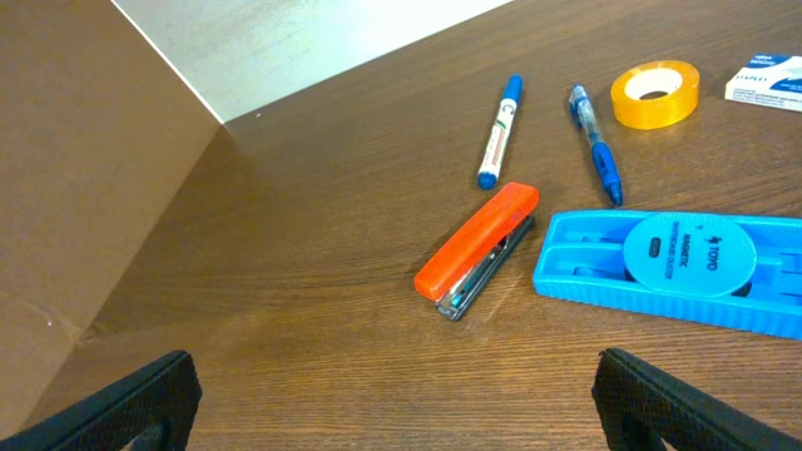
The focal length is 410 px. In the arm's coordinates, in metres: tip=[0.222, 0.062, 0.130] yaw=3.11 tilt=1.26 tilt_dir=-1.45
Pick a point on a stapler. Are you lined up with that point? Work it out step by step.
Stapler: at (455, 274)
Where the gripper would land if lowered vertically: below the image
Error right in the image: about -0.014 m
Error up in the image: about 0.106 m
Image right, in the arm's axes = (cos(yaw), sin(yaw)) = (cos(3.11), sin(3.11)) = (-1.000, 0.032)
Image up, in the arm's axes = (-sin(yaw), cos(yaw)) = (-0.032, -1.000)
Move = error right * image right + error up * image up = -0.014 * (-1.000, 0.032) + 0.106 * (-0.032, -1.000) = (0.011, -0.106) m
Target = tip + move = (0.222, 0.062) + (0.011, -0.106) = (0.233, -0.044) m
Length of the move = sqrt(0.011^2 + (-0.106)^2) = 0.107 m
Lined up (within 0.02 m)? 0.107 >= 0.02, so no
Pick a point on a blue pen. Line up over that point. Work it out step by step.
Blue pen: at (580, 107)
Where the gripper would land if lowered vertically: below the image
Error right in the image: about 0.097 m
Error up in the image: about 0.253 m
Image right, in the arm's axes = (cos(yaw), sin(yaw)) = (cos(3.11), sin(3.11)) = (-1.000, 0.032)
Image up, in the arm's axes = (-sin(yaw), cos(yaw)) = (-0.032, -1.000)
Move = error right * image right + error up * image up = 0.097 * (-1.000, 0.032) + 0.253 * (-0.032, -1.000) = (-0.105, -0.250) m
Target = tip + move = (0.222, 0.062) + (-0.105, -0.250) = (0.117, -0.188) m
Length of the move = sqrt((-0.105)^2 + (-0.250)^2) = 0.271 m
Already lined up (within 0.02 m)? 0.271 >= 0.02, so no
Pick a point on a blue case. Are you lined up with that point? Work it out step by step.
Blue case: at (694, 267)
Where the gripper would land if lowered vertically: below the image
Error right in the image: about 0.101 m
Error up in the image: about 0.078 m
Image right, in the arm's axes = (cos(yaw), sin(yaw)) = (cos(3.11), sin(3.11)) = (-1.000, 0.032)
Image up, in the arm's axes = (-sin(yaw), cos(yaw)) = (-0.032, -1.000)
Move = error right * image right + error up * image up = 0.101 * (-1.000, 0.032) + 0.078 * (-0.032, -1.000) = (-0.103, -0.075) m
Target = tip + move = (0.222, 0.062) + (-0.103, -0.075) = (0.119, -0.013) m
Length of the move = sqrt((-0.103)^2 + (-0.075)^2) = 0.127 m
Lined up (within 0.02 m)? 0.127 >= 0.02, so no
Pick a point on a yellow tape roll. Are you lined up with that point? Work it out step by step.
Yellow tape roll: at (647, 112)
Where the gripper would land if lowered vertically: below the image
Error right in the image: about 0.132 m
Error up in the image: about 0.215 m
Image right, in the arm's axes = (cos(yaw), sin(yaw)) = (cos(3.11), sin(3.11)) = (-1.000, 0.032)
Image up, in the arm's axes = (-sin(yaw), cos(yaw)) = (-0.032, -1.000)
Move = error right * image right + error up * image up = 0.132 * (-1.000, 0.032) + 0.215 * (-0.032, -1.000) = (-0.139, -0.211) m
Target = tip + move = (0.222, 0.062) + (-0.139, -0.211) = (0.083, -0.149) m
Length of the move = sqrt((-0.139)^2 + (-0.211)^2) = 0.253 m
Lined up (within 0.02 m)? 0.253 >= 0.02, so no
